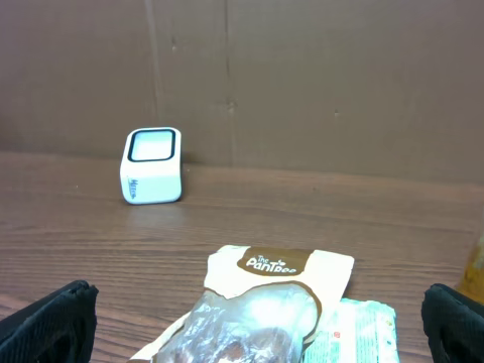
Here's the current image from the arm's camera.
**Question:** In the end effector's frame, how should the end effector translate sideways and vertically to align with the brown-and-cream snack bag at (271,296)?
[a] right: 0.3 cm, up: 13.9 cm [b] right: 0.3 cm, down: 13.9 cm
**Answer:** [b] right: 0.3 cm, down: 13.9 cm

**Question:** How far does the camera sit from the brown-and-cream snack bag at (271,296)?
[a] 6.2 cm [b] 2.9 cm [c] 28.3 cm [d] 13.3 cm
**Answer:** [c] 28.3 cm

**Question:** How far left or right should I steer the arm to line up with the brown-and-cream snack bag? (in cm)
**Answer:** right: 0.3 cm

